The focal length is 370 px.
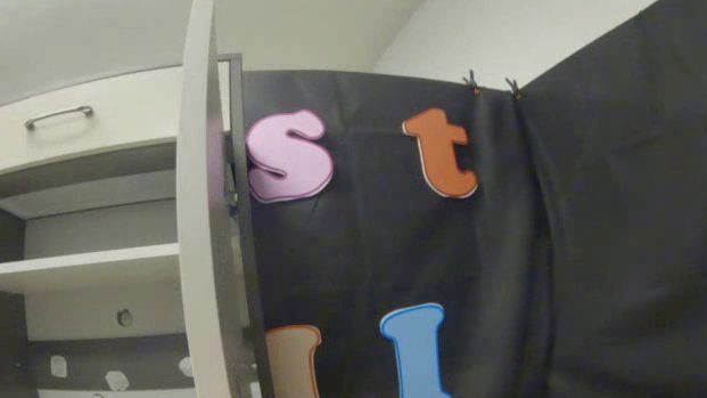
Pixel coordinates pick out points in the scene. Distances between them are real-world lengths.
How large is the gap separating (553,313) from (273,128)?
2.867 feet

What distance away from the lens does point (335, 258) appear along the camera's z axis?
0.718 metres

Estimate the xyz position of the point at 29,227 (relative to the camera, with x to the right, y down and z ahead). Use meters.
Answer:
(-0.677, 0.028, 0.552)

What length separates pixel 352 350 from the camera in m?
0.652

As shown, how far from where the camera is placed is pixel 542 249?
0.900 m

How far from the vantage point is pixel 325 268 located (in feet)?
2.315

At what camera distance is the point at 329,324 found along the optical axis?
26.07 inches

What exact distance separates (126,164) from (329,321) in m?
0.480

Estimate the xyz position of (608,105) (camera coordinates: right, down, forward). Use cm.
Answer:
(68.2, -32.1, 79.5)

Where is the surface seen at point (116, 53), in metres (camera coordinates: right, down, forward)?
(-1.294, -1.030, 1.648)

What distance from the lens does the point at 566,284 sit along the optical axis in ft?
2.720

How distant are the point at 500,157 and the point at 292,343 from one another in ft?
2.482

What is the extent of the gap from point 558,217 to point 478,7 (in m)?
1.214

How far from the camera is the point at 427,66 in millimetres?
1831

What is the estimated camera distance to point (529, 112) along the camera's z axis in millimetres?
1058

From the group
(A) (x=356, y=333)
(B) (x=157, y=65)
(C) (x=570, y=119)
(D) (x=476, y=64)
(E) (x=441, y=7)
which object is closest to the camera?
(B) (x=157, y=65)

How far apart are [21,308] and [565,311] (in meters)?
1.278

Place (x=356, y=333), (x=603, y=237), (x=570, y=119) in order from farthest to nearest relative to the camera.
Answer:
(x=570, y=119)
(x=603, y=237)
(x=356, y=333)

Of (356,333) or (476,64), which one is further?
(476,64)

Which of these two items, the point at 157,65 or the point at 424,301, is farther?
the point at 424,301

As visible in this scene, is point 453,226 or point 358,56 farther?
point 358,56

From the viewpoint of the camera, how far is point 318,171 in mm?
777

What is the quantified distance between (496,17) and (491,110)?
71.0 centimetres
